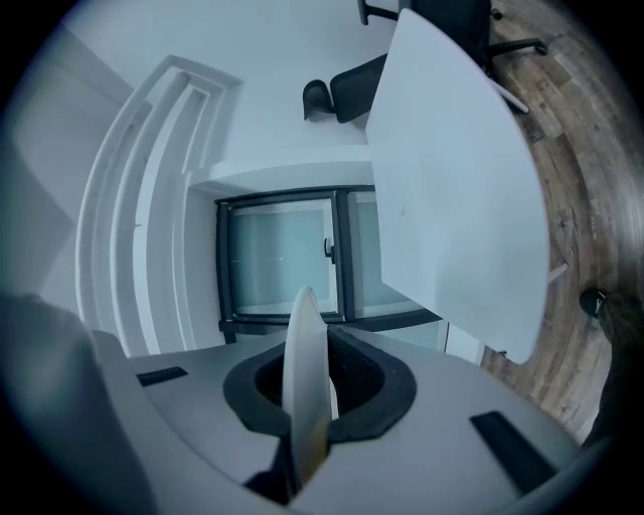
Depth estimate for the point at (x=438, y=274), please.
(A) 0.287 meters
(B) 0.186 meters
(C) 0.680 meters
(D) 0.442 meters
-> (A)
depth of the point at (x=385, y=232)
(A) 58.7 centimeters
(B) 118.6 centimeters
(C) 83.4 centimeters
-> (A)
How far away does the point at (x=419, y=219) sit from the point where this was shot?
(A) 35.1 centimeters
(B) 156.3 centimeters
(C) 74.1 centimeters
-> (A)
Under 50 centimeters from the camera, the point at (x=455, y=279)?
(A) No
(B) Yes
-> (B)
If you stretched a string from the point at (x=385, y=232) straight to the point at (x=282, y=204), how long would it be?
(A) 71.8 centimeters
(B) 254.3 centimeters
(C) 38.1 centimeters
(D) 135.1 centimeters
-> (A)
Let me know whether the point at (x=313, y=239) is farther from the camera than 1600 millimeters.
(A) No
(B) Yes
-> (A)
